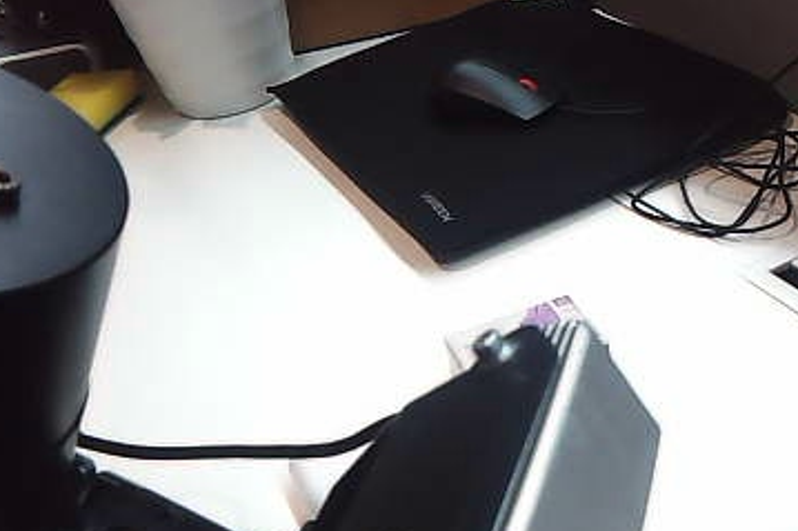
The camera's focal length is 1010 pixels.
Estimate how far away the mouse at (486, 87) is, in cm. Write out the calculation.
Real size ≈ 9.2 cm
Edges: (436, 82), (556, 96)
Apparent size = √((556 - 436)² + (96 - 82)²) = 121 px
Distance from the camera = focal length × real size / apparent size = 1010 × 9.2 / 121 = 76.8 cm
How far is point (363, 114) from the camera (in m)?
0.804
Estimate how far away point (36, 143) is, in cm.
15.8
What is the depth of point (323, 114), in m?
0.819
